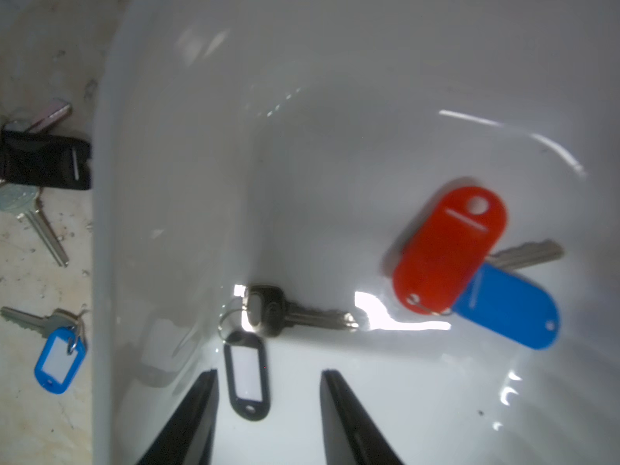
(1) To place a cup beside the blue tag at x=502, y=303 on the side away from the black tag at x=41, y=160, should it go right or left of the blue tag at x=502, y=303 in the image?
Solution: right
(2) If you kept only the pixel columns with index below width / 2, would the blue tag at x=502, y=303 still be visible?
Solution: no
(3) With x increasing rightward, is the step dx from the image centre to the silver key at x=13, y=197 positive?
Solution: no
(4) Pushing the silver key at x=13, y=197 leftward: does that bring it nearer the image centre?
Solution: no
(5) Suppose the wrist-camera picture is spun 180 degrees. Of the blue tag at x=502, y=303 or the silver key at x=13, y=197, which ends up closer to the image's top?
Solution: the blue tag
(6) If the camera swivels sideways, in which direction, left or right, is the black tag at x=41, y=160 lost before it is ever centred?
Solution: right
